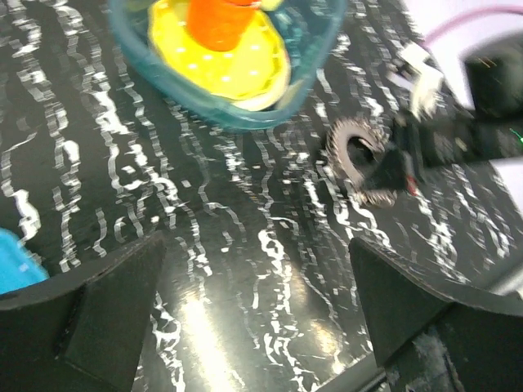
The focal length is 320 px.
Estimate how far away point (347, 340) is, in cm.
41.6
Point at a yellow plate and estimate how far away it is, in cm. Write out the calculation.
Pixel: (242, 73)
Endpoints: (151, 42), (287, 61)
Apparent size = √((287 − 151)² + (61 − 42)²) = 137 px
Real size ≈ 19.8 cm
Distance from the camera = focal length × real size ÷ apparent size = 320 × 19.8 ÷ 137 = 46.2 cm
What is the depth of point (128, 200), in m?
0.37
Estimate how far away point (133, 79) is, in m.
0.42
